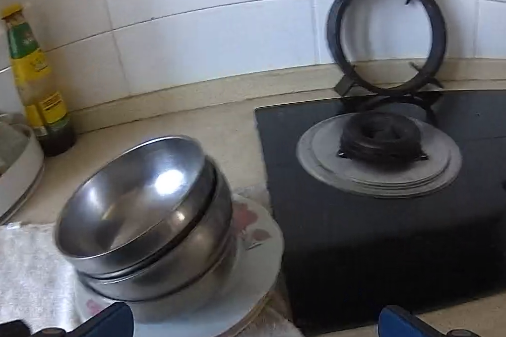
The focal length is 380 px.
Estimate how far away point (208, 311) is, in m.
0.254
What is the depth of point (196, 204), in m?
0.211
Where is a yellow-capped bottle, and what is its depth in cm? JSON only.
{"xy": [47, 114], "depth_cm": 53.0}
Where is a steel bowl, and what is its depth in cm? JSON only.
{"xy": [187, 262], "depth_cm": 21.3}
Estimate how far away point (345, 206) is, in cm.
37.4
